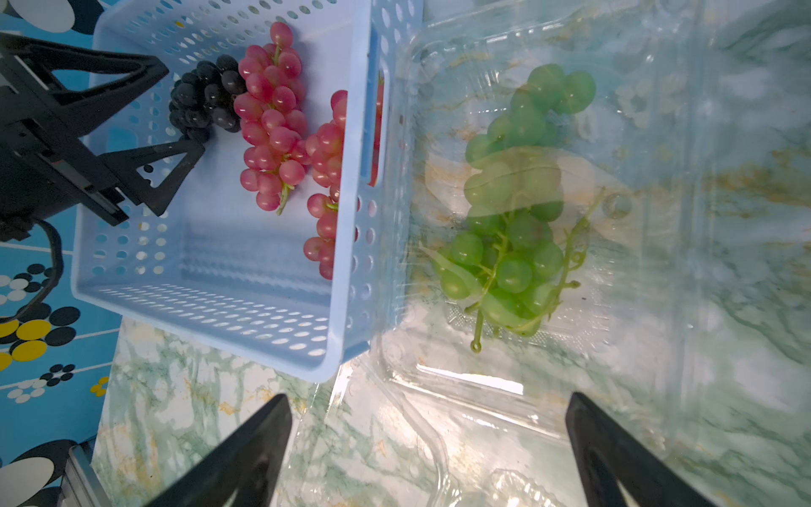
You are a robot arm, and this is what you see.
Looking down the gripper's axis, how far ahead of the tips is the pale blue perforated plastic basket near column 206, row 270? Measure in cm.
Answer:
19.8 centimetres
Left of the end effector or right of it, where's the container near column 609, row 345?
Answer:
right
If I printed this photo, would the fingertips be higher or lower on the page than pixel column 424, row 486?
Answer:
higher
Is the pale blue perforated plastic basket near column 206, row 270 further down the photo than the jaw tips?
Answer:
no
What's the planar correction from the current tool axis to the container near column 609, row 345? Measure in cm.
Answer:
right: 10.0 centimetres, down: 2.4 centimetres
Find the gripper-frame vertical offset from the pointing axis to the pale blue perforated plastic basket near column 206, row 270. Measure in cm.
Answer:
down: 6.8 centimetres
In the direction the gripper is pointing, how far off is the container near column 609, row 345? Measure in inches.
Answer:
2.1 inches
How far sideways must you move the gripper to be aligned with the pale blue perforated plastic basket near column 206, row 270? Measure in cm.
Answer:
left: 23.4 centimetres
